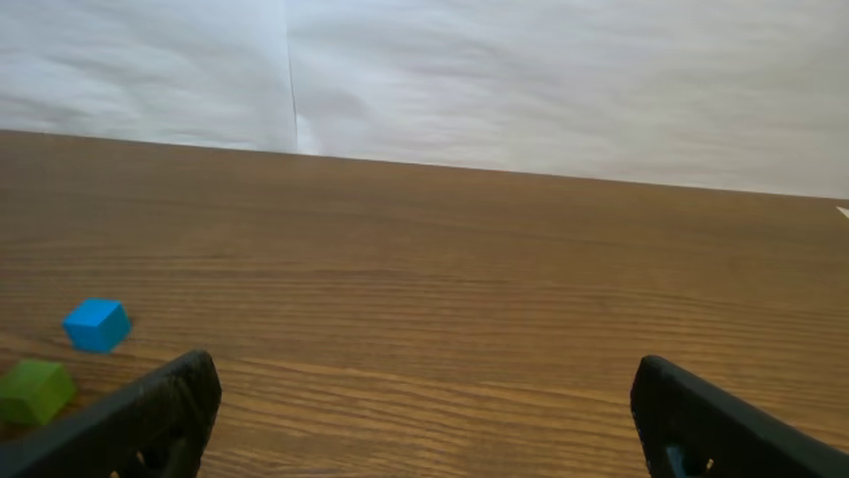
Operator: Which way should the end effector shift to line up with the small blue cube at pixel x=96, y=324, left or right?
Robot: left
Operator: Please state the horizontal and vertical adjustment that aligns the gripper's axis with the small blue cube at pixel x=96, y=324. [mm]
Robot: left by 234 mm and down by 121 mm
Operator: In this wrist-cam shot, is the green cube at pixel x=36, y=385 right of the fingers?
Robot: no
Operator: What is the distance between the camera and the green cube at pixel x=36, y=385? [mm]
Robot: 256 mm
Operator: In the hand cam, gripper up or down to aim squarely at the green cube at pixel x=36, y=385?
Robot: down
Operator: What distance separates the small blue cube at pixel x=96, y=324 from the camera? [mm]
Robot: 305 mm
